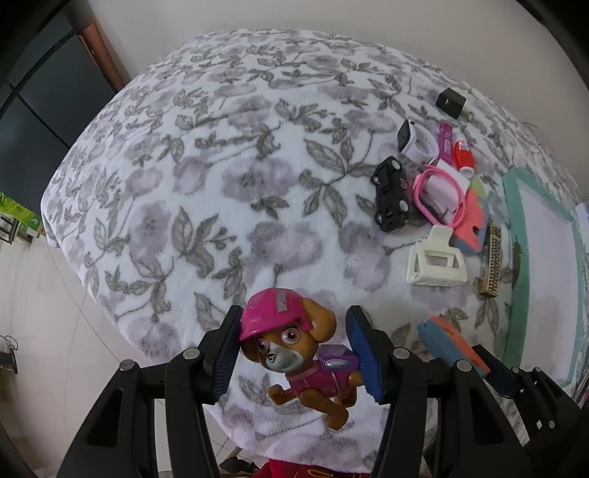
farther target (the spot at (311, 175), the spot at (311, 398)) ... The spot at (311, 175)
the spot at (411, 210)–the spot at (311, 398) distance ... 0.20 m
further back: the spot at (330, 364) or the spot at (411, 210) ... The spot at (411, 210)
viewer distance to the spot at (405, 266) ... 0.19 m
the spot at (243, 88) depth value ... 0.28 m
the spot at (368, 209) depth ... 0.21 m
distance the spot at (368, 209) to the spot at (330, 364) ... 0.16 m
